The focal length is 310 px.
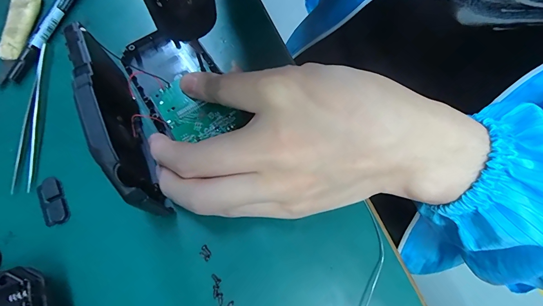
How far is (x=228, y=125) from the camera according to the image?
0.661ft

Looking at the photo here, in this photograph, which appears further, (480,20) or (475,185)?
(480,20)

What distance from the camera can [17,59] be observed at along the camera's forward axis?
22.2 centimetres

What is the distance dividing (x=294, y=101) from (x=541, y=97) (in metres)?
0.17

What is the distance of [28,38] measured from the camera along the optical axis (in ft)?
0.75

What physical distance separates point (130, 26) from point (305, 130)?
0.718 ft

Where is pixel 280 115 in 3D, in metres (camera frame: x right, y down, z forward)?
(0.004, -0.017, 0.142)

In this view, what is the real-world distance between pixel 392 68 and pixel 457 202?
189 millimetres

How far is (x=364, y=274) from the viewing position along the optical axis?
0.18m

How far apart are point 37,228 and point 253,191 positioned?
140mm

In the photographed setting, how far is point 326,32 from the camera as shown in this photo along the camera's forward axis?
1.078ft

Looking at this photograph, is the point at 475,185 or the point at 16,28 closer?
the point at 475,185

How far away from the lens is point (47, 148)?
0.20m

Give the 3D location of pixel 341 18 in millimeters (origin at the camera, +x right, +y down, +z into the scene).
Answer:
(67, -130, 303)

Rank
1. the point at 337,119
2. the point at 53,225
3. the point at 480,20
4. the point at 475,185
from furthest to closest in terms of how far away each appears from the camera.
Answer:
the point at 480,20 > the point at 53,225 > the point at 475,185 > the point at 337,119

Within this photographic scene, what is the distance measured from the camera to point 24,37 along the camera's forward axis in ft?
0.75

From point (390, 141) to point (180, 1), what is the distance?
0.12 meters

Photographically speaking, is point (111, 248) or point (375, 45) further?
point (375, 45)

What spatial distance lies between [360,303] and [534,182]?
11.0 centimetres

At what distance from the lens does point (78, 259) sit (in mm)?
183

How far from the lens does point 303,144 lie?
0.481ft

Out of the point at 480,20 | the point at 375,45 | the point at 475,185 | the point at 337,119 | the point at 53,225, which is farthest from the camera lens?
the point at 375,45

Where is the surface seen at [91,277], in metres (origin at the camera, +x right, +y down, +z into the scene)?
(-0.103, 0.071, 0.179)
